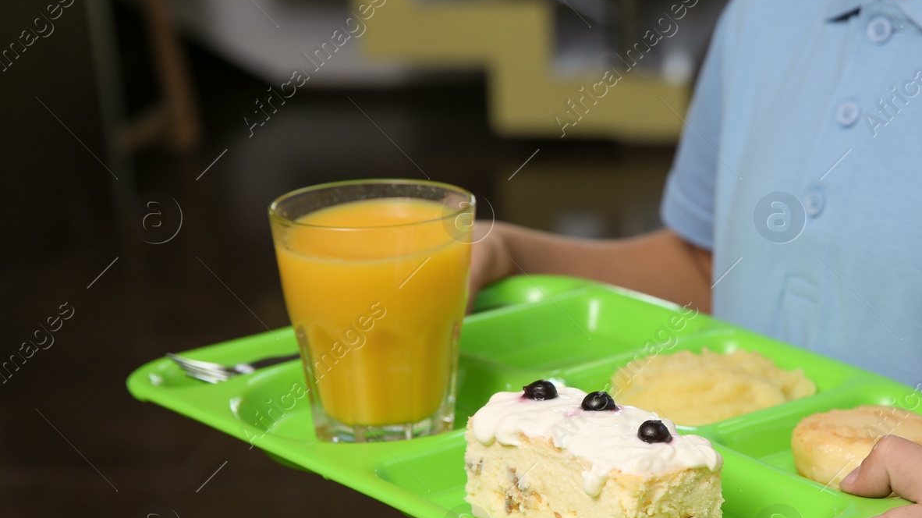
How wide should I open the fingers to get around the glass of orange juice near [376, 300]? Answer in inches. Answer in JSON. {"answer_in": 2.8}
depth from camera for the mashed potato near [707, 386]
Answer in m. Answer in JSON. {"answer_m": 0.729}
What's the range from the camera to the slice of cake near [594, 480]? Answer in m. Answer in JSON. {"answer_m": 0.600}
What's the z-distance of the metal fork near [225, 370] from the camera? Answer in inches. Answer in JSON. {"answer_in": 29.7}
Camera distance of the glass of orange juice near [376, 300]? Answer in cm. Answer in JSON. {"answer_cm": 71.7}
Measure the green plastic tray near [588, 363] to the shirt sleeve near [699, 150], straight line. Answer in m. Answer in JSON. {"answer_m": 0.143}
